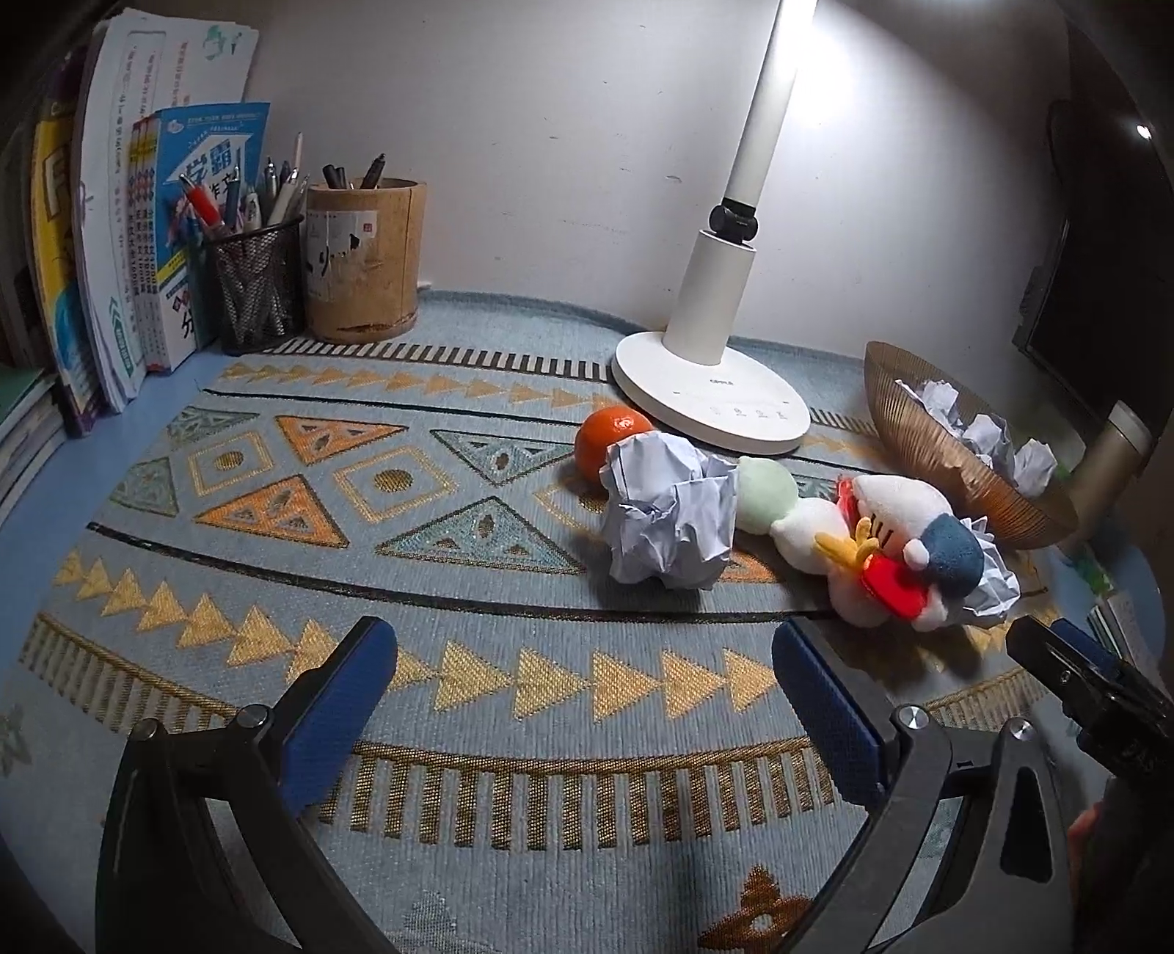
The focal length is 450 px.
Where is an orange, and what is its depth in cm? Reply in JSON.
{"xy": [609, 425], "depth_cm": 20.8}
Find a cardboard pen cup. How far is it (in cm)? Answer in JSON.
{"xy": [360, 233], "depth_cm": 24.4}
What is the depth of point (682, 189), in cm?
31.3
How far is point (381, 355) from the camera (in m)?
0.291
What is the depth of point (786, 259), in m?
0.351
